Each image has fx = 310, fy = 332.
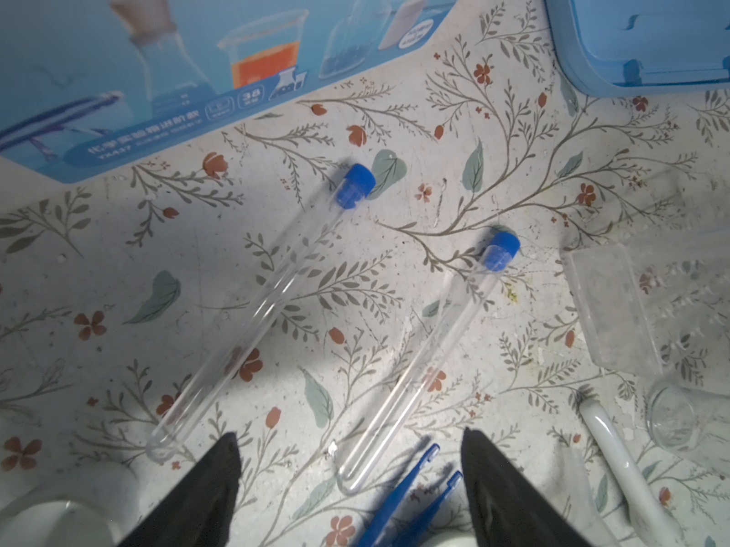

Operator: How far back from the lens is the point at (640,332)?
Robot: 18.2 cm
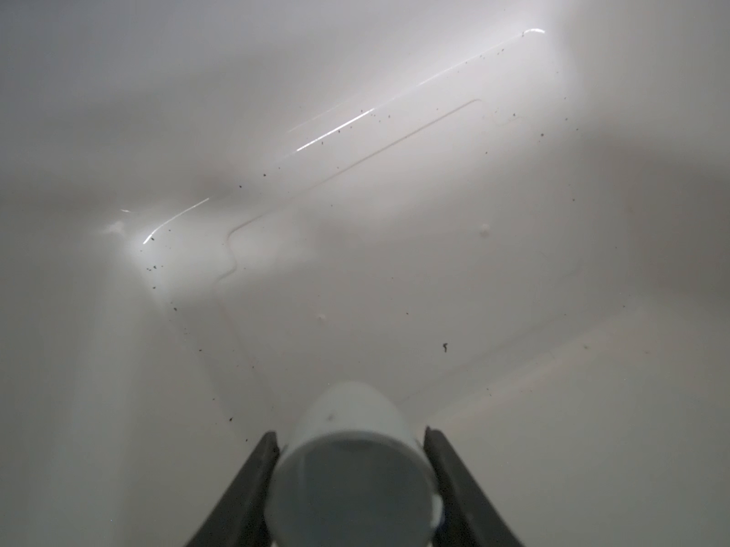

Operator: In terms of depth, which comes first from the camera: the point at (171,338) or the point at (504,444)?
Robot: the point at (171,338)
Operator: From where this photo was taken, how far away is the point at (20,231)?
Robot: 16.8 cm
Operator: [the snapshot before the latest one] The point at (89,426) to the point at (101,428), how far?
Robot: 0.5 cm
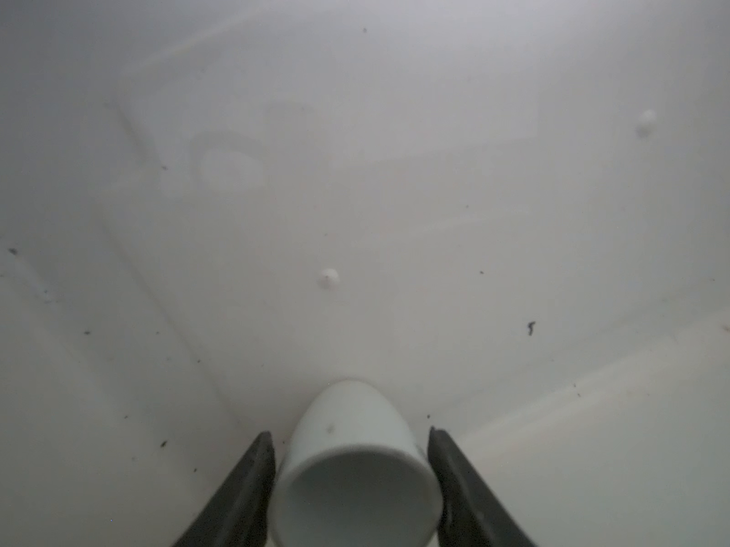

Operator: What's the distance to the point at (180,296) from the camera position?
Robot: 9.1 cm
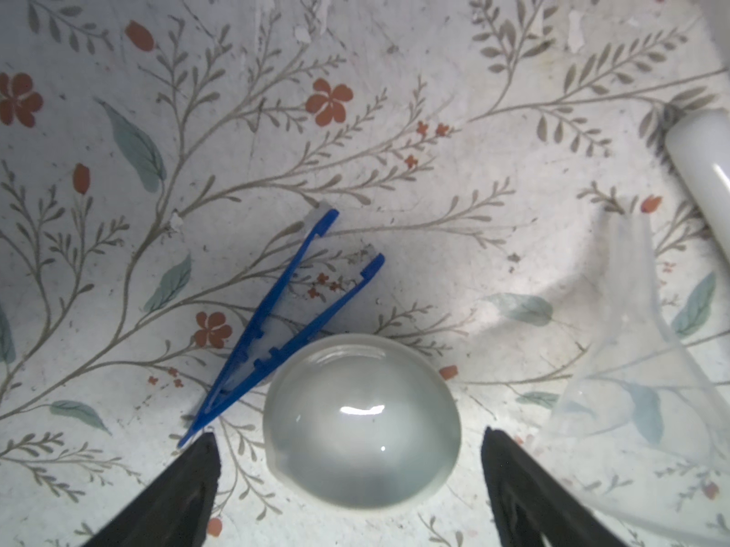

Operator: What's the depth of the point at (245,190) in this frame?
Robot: 10.5 cm
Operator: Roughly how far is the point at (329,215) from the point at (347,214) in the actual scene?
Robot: 0.8 cm
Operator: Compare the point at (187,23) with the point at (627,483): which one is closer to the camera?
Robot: the point at (187,23)
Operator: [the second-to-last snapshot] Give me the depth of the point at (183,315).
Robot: 9.3 cm
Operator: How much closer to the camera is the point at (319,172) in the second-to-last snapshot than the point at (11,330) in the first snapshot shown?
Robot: 3.6 cm
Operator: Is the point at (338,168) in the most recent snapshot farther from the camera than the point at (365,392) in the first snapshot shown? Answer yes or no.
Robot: no
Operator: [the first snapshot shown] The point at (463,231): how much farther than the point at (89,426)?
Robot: 6.2 cm
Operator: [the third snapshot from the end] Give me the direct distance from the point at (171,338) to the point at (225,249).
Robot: 6.1 cm
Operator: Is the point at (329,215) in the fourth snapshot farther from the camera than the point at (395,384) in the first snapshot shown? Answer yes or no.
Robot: no
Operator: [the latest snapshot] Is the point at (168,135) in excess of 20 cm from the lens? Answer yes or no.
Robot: no
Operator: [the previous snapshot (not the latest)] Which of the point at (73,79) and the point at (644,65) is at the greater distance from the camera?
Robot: the point at (644,65)
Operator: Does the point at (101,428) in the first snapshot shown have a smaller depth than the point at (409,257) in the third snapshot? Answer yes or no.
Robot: no
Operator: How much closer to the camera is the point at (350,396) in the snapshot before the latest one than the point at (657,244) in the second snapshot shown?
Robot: 10.8 cm
